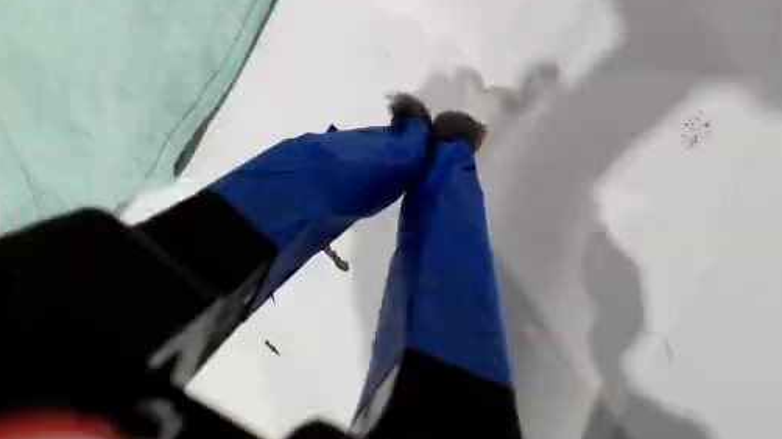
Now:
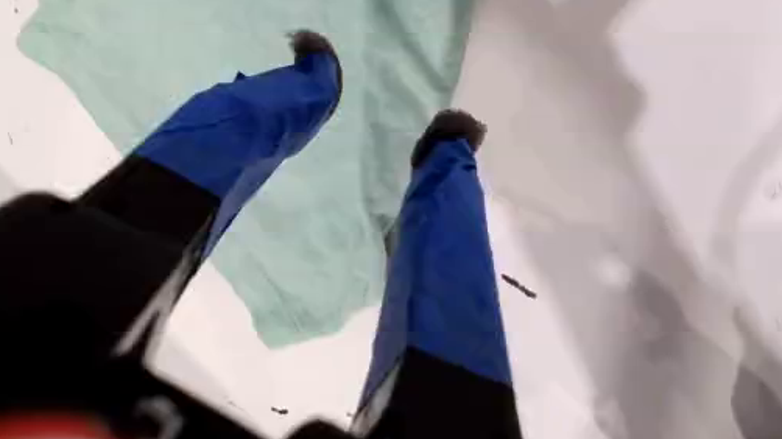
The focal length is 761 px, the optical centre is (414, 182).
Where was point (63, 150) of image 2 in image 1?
out of view
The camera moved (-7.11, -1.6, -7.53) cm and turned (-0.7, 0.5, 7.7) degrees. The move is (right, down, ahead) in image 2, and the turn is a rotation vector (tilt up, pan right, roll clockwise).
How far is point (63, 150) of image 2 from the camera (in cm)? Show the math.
Same point in image 1: out of view, so can't triangulate
Estimated depth ≈ 44.4 cm
